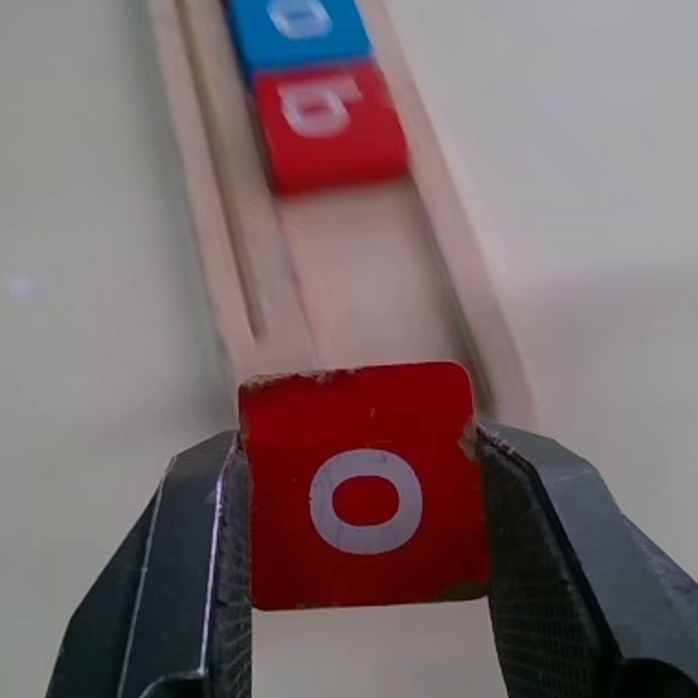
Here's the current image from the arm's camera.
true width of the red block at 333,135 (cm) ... 3.3
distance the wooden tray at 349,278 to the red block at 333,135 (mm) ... 35
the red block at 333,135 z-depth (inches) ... 6.7
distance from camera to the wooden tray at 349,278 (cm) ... 16.5
